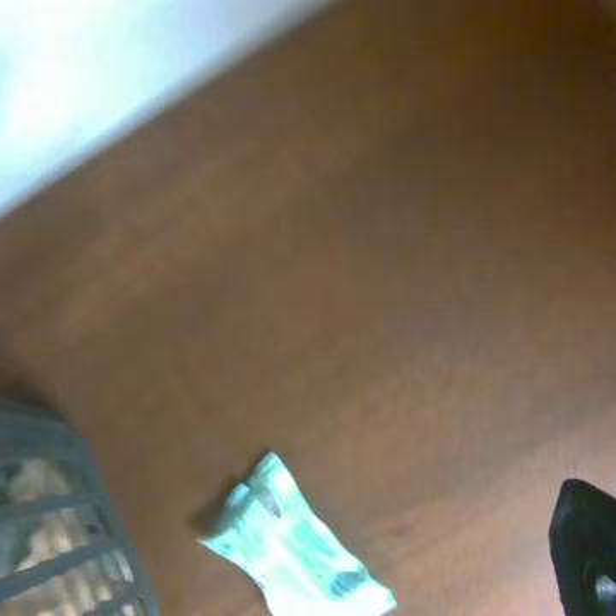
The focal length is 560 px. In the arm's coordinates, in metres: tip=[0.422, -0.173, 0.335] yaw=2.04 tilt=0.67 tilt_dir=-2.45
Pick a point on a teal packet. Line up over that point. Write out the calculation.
Teal packet: pixel (271, 536)
Spot straight below the gripper: (346, 451)
Error right in the image ≈ -0.053 m
Error up in the image ≈ -0.057 m
Image right, in the arm's axes = (cos(yaw), sin(yaw)) = (cos(2.04), sin(2.04)) = (-0.452, 0.892)
Image up, in the arm's axes = (-sin(yaw), cos(yaw)) = (-0.892, -0.452)
Move = error right × image right + error up × image up = -0.053 × (-0.452, 0.892) + (-0.057) × (-0.892, -0.452) = (0.075, -0.022) m
Goal = tip + move = (0.422, -0.173) + (0.075, -0.022) = (0.497, -0.195) m
Length of the move = √(0.075² + (-0.022)²) = 0.078 m
Lined up before the move (within 0.02 m)? 0.078 ≥ 0.02, so no
